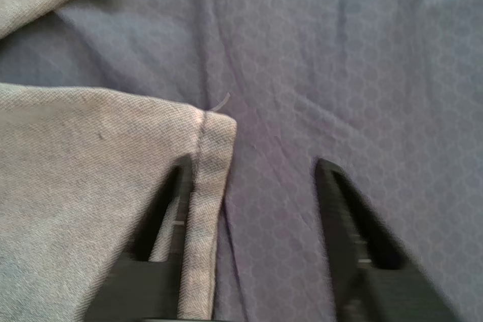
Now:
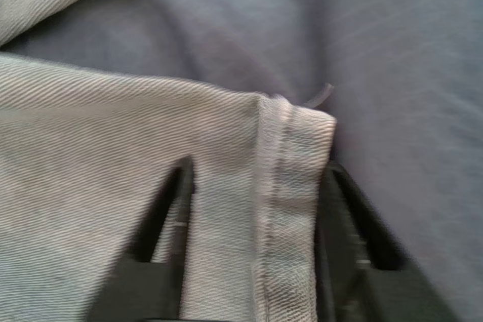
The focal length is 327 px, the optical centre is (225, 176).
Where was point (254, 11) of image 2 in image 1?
[152, 36]
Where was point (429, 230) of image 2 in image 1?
[290, 200]
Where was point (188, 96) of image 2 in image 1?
[96, 103]
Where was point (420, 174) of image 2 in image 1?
[282, 157]
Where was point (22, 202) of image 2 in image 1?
out of view
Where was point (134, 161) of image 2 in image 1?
[58, 157]
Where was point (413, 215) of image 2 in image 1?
[278, 190]
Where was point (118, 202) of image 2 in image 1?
[46, 191]
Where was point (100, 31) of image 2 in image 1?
[33, 54]
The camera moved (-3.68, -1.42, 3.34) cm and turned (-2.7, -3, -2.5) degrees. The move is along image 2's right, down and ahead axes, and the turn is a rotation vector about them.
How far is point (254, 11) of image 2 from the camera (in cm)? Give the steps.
Match in image 1: (152, 36)
Lens distortion: small
With the camera's turn undone = (152, 36) rotated by (2.7, 3, 2.5) degrees = (175, 16)
Parallax in x = 175 - 254 = -79 px
Pixels from centre = 175 - 225 = -50 px
Depth = (focal length · move right - pixels from centre · move ahead) / parallax = (327 · (-3.68) - (-50) · 3.34) / (-79) = (-1203.36 - (-167)) / (-79) = -1036.36 / (-79) = 13.1 cm
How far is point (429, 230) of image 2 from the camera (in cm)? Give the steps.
Match in image 1: (290, 200)
Lens distortion: small
With the camera's turn undone = (290, 200) rotated by (2.7, 3, 2.5) degrees = (307, 188)
Parallax in x = 307 - 429 = -122 px
Pixels from centre = 307 - 225 = 82 px
Depth = (focal length · move right - pixels from centre · move ahead) / parallax = (327 · (-3.68) - 82 · 3.34) / (-122) = (-1203.36 - 273.88) / (-122) = -1477.24 / (-122) = 12.1 cm
